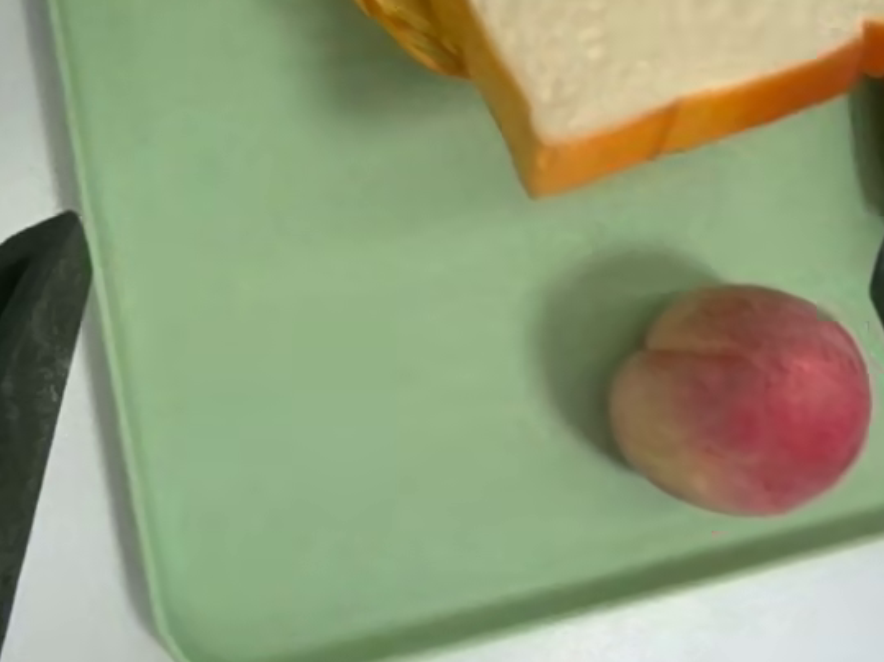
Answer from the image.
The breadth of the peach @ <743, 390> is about 6.8cm.
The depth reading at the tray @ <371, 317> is 33.8cm.
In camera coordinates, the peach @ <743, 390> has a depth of 29.1cm.
